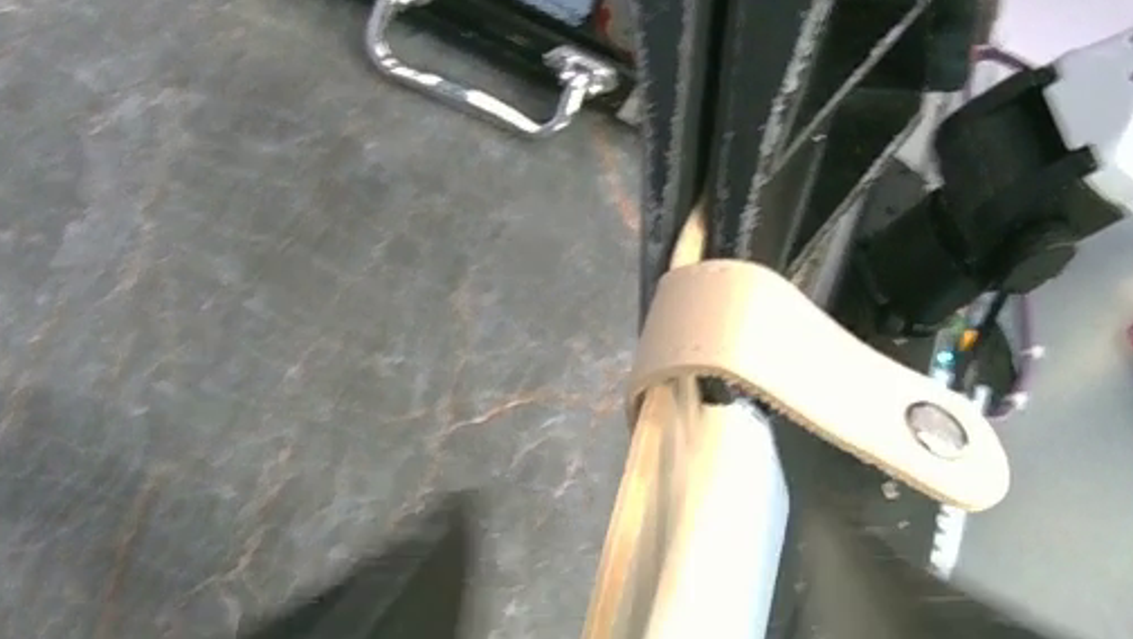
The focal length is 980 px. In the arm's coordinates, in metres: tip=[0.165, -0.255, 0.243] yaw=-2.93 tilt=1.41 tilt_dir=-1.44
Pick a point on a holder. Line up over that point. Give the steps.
Holder: at (635, 523)
Where the gripper would land: (643, 511)
Error right in the image ≈ -0.011 m
Error up in the image ≈ -0.012 m
Image right, in the arm's axes = (cos(yaw), sin(yaw)) = (cos(-2.93), sin(-2.93)) = (-0.978, -0.210)
Image up, in the arm's axes = (-sin(yaw), cos(yaw)) = (0.210, -0.978)
Move = error right × image right + error up × image up = -0.011 × (-0.978, -0.210) + (-0.012) × (0.210, -0.978) = (0.008, 0.014) m
Goal = tip + move = (0.165, -0.255) + (0.008, 0.014) = (0.173, -0.241) m
Length of the move = √(0.008² + 0.014²) = 0.016 m
Lined up already (within 0.02 m)? 0.016 < 0.02, so yes
